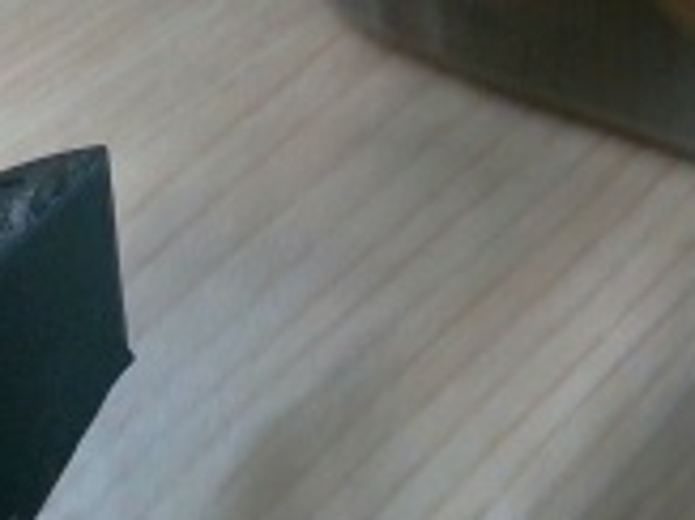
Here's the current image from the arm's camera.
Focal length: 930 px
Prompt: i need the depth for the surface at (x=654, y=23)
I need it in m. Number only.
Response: 0.121

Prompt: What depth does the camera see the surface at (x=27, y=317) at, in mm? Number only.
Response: 80

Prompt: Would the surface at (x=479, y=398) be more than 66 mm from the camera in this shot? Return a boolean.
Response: true

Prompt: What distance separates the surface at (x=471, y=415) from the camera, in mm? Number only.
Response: 128

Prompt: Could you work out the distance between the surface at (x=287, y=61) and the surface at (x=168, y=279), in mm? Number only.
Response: 41

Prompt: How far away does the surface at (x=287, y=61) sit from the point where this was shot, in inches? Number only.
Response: 6.0

